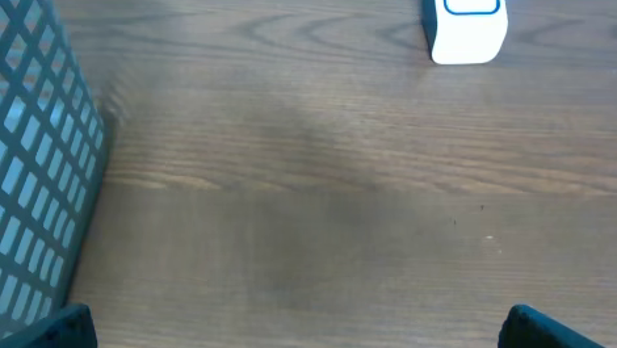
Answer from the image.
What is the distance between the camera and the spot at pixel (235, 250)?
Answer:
44.1 cm.
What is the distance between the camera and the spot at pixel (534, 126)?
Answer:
53.0 cm.
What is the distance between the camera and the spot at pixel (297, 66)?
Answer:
56.7 cm.
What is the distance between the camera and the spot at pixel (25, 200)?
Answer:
30.8 cm.
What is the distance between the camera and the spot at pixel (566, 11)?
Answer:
63.5 cm.
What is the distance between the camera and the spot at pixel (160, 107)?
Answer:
52.7 cm.
